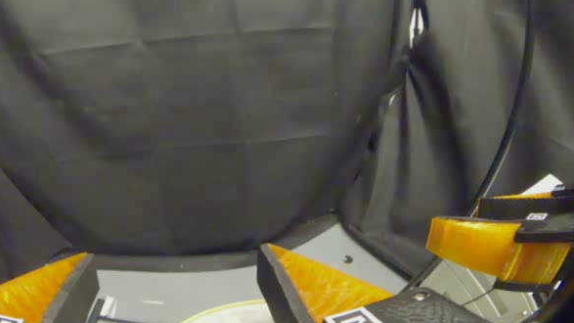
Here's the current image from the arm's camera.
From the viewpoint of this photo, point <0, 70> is 14.7 inches away.
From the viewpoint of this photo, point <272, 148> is 25.7 inches away.
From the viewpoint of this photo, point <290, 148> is 26.3 inches away.
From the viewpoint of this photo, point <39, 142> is 18.6 inches away.
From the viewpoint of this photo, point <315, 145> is 27.0 inches away.
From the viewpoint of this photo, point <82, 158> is 20.6 inches away.
